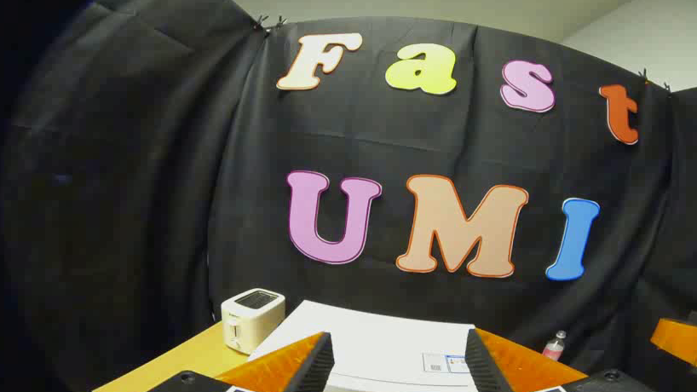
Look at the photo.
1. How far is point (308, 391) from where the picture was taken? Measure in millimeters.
90 millimeters
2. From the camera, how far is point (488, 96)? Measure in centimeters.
68.5 centimeters
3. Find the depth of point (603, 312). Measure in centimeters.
49.2 centimeters
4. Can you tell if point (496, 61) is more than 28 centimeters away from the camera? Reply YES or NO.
YES
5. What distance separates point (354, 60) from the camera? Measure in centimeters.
85.1 centimeters
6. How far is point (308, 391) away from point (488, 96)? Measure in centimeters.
85.5 centimeters
